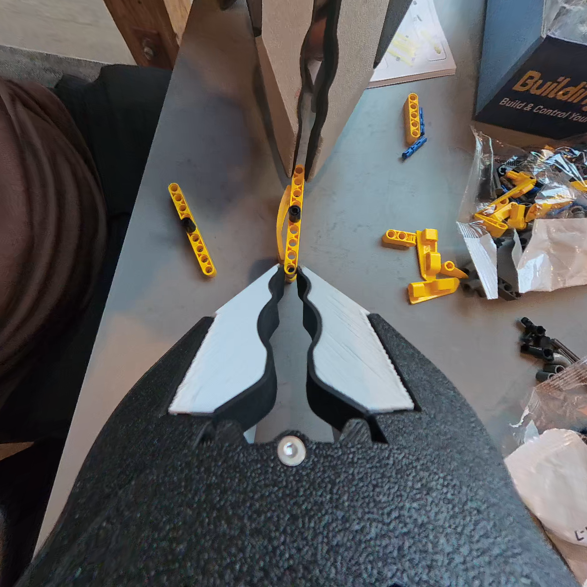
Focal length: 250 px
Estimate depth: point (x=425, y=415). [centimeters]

I'd say 6.3 centimeters.

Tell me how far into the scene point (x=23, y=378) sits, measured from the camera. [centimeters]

It's about 23.7 centimeters away.

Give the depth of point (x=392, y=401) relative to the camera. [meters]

The depth is 0.066 meters.

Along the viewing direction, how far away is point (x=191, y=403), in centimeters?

Depth: 6.5 centimeters.

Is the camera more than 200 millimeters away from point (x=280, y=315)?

no

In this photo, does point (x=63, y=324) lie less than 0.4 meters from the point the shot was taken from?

yes

